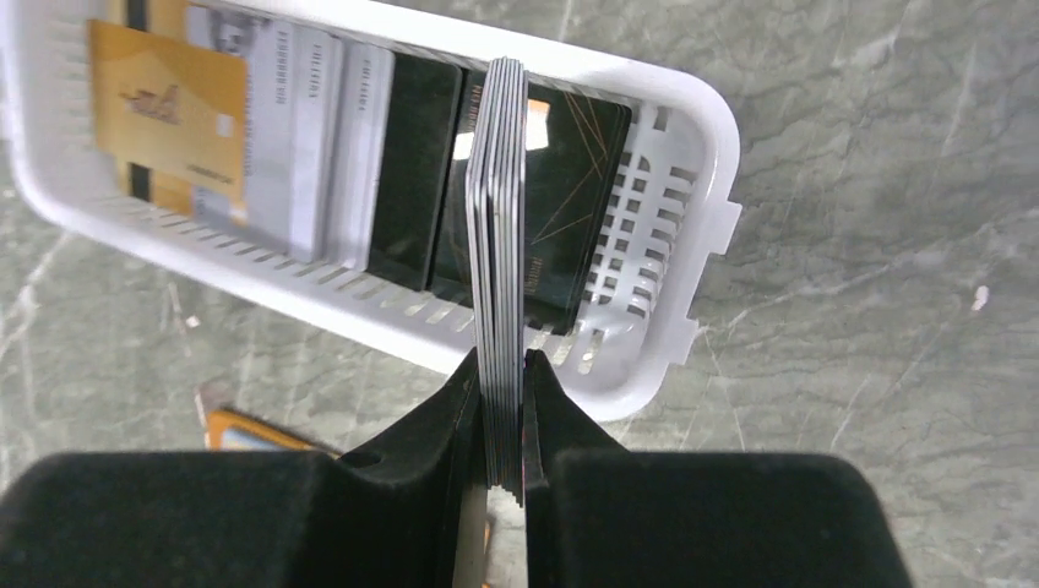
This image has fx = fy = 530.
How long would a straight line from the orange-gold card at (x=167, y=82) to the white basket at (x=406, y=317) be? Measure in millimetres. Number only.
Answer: 139
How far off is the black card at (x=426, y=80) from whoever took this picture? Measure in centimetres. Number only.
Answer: 18.8
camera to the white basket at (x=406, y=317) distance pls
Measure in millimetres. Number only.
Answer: 193
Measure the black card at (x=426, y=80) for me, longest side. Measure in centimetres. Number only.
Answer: 8.4
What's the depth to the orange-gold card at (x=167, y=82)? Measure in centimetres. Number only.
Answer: 21.2
